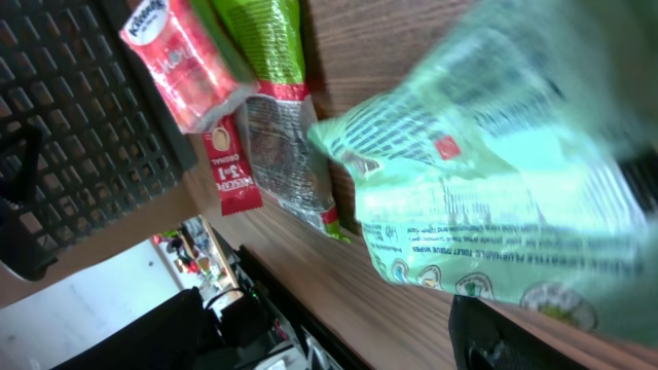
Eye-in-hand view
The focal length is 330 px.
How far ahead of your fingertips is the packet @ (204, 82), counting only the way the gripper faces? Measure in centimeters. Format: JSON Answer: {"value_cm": 11}
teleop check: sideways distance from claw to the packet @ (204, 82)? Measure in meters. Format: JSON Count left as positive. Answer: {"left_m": 0.07}
